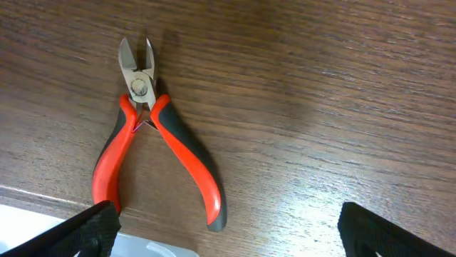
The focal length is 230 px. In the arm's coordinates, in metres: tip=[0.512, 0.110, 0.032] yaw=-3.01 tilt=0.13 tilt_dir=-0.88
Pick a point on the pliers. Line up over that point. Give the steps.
Pliers: at (189, 150)
Where the gripper would land: (230, 168)
Error right in the picture ≈ -0.021 m
Error up in the picture ≈ 0.013 m
Picture right, in the arm's axes = (cos(yaw), sin(yaw)) = (cos(-3.01), sin(-3.01)) = (-0.991, -0.131)
Picture up, in the arm's axes = (-sin(yaw), cos(yaw)) = (0.131, -0.991)
Move = error right × picture right + error up × picture up = -0.021 × (-0.991, -0.131) + 0.013 × (0.131, -0.991) = (0.023, -0.010) m
Goal = tip + move = (0.512, 0.110) + (0.023, -0.010) = (0.535, 0.100) m
Distance to move = √(0.023² + (-0.010)²) = 0.025 m
Already lined up (within 0.02 m)? 0.025 ≥ 0.02, so no
